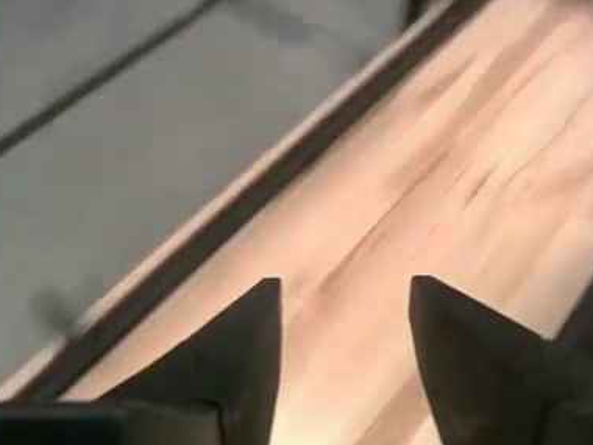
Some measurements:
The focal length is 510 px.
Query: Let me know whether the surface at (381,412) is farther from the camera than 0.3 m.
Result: yes
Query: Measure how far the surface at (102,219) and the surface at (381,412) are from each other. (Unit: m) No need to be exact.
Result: around 1.4 m
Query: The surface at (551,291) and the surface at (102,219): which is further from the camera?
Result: the surface at (102,219)
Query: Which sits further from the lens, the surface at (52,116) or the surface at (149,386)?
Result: the surface at (52,116)
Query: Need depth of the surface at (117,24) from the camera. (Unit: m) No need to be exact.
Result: around 2.2 m
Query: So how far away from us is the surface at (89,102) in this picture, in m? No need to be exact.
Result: around 1.9 m
